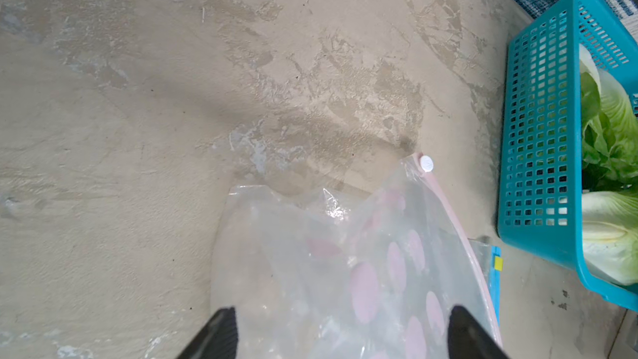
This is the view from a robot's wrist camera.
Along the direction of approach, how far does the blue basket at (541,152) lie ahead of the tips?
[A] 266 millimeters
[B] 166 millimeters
A
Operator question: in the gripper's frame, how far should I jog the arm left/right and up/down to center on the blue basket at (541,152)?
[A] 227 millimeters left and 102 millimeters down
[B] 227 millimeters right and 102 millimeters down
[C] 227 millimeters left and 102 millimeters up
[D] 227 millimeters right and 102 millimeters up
B
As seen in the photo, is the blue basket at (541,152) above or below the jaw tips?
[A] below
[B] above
B
